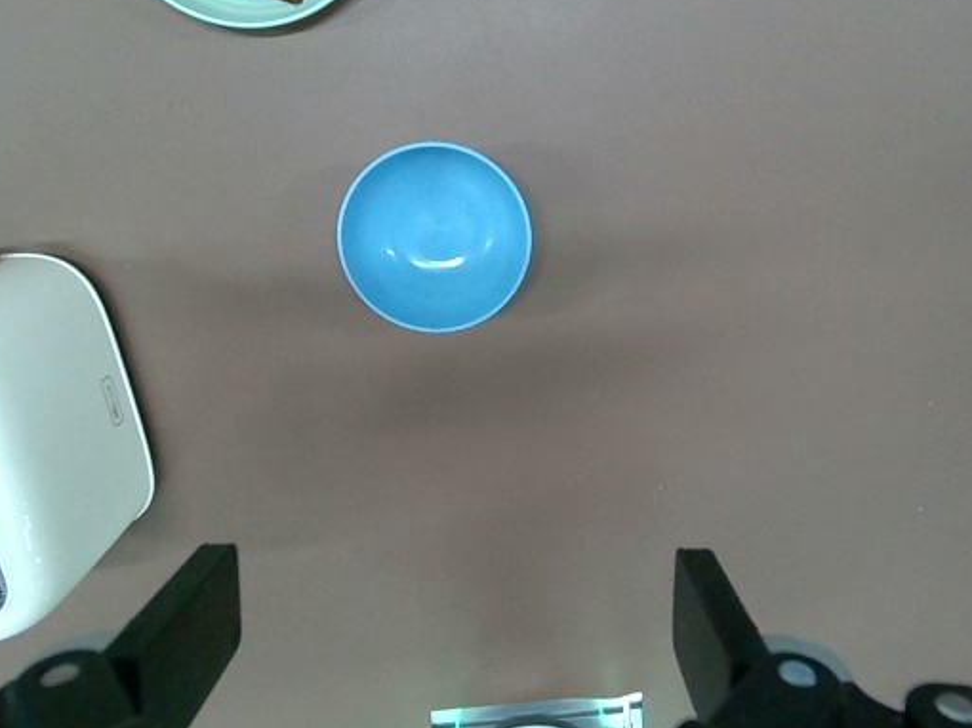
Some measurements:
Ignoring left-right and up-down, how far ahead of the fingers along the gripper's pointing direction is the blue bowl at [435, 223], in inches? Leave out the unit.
15.4
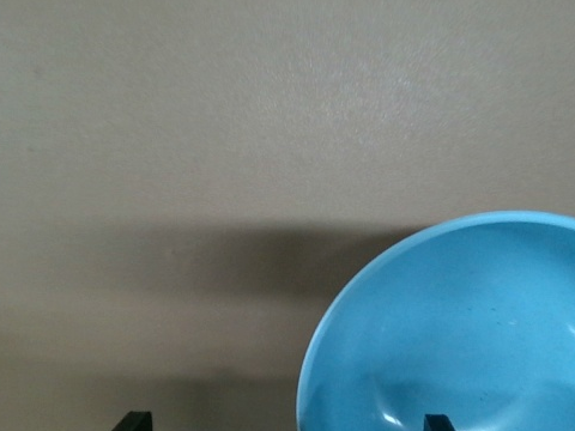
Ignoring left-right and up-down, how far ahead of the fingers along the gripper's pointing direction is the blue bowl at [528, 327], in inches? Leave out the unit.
1.0
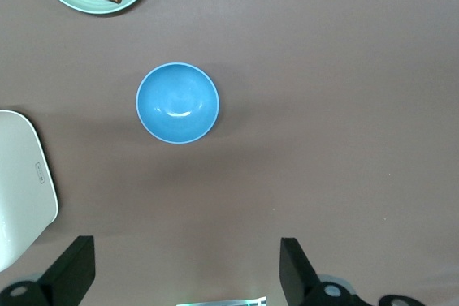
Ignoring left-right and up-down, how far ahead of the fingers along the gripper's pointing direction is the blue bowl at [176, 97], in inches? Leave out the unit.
15.4
